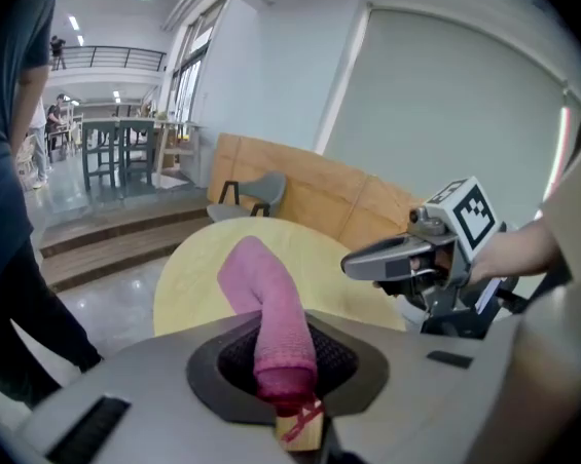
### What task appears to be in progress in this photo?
A pink fabric item resembling a sock appears to be being handled with hand-held grippers above a round table.

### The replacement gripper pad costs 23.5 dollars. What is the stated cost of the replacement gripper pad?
23.5 dollars

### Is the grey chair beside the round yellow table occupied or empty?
The grey chair is empty.

### How much farther into the scene does the pink cloth at (x=270, y=297) lie than the spot at (x=352, y=352)? Report lengths in meters. Roughly is fine. Tell me briefly.
I'd say 0.04 m.

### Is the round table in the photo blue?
No, it is yellow.

